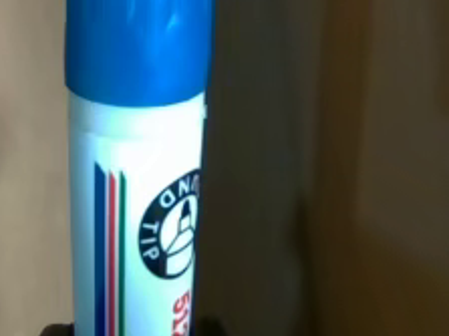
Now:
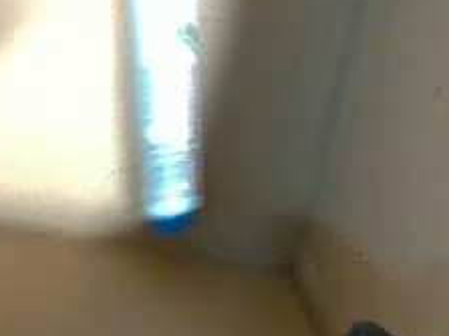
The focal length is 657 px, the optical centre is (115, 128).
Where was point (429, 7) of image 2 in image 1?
[361, 118]
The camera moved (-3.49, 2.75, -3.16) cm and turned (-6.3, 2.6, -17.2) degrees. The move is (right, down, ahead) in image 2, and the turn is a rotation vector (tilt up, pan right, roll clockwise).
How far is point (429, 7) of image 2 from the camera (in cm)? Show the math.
In image 1: (361, 118)
Lens distortion: small
Without the rotation = (361, 118) rotated by (6.3, -2.6, 17.2) degrees = (331, 115)
Shift in y = 115 − 7 = 108 px
Pixels from centre = 115 − 128 = -13 px
Depth = (focal length × move down − pixels from centre × move ahead) ÷ shift = (657 × 2.75 − (-13) × (-3.16)) ÷ 108 = (1806.75 − 41.08) ÷ 108 = 1765.67 ÷ 108 = 16.3 cm
